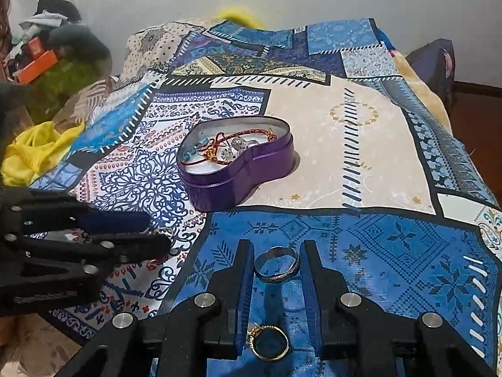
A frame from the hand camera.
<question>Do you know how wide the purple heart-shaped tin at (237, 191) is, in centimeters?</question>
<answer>9.3 cm.</answer>
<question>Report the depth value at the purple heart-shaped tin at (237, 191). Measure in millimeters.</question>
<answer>199 mm.</answer>
